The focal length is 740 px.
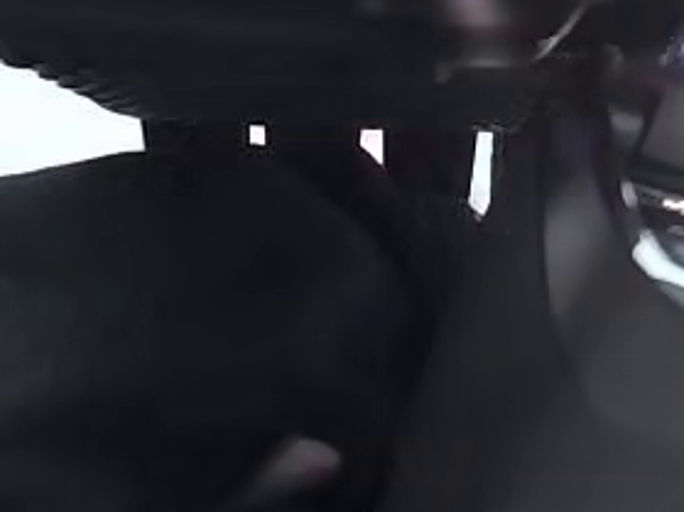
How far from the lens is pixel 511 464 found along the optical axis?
0.073 m

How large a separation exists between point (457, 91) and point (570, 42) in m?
0.012

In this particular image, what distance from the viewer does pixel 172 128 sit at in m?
0.131

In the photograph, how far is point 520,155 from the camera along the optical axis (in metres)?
0.072

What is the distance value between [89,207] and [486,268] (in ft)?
0.249

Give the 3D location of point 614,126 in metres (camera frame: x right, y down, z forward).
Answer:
(0.024, -0.012, 0.065)

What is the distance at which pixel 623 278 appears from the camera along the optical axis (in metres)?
0.061

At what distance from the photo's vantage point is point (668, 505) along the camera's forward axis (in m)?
0.069

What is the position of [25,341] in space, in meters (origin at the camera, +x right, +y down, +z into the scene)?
(-0.048, 0.013, 0.117)

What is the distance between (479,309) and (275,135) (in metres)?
0.066

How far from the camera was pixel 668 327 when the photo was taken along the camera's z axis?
6.0 centimetres

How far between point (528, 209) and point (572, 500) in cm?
2.9

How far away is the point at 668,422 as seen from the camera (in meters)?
0.064

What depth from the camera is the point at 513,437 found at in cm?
7.2

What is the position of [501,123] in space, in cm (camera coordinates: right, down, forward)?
(1.6, -1.4, 7.6)

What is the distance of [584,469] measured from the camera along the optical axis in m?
0.069
